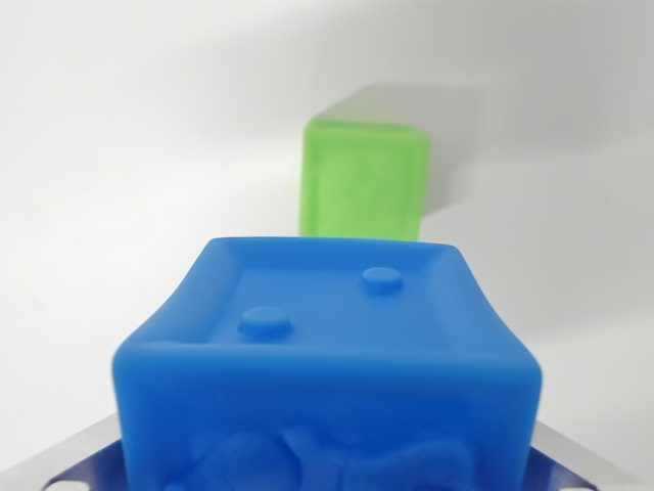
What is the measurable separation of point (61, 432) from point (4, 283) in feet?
0.32

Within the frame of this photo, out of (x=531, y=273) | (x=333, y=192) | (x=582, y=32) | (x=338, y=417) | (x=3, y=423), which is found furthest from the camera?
(x=3, y=423)

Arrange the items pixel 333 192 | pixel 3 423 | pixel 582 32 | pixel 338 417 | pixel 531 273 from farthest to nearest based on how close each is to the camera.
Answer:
1. pixel 3 423
2. pixel 531 273
3. pixel 582 32
4. pixel 333 192
5. pixel 338 417

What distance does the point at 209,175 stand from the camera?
0.891 ft

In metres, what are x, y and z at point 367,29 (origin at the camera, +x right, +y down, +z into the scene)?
(0.016, -0.105, 0.251)

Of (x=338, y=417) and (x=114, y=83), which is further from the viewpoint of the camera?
(x=114, y=83)

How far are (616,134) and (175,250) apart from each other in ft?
0.78

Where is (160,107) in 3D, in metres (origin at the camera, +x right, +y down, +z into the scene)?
(-0.088, -0.070, 0.262)

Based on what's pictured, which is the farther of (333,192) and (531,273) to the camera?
(531,273)

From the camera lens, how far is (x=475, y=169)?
0.27 meters

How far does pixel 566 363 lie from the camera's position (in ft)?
0.99

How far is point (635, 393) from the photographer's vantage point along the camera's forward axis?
306 millimetres

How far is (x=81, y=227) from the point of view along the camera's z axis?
280 millimetres

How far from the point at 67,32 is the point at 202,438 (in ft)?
0.81

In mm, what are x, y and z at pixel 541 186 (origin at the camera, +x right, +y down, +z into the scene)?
(108, -32, 271)

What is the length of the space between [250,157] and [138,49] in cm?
7.3

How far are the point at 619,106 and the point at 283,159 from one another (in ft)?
0.56

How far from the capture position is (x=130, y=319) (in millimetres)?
296

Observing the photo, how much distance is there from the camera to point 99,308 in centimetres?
29.4

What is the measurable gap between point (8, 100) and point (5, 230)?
0.07 m

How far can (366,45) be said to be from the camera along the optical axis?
0.25 meters

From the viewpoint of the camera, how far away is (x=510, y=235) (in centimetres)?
27.9

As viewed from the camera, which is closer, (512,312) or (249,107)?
(249,107)
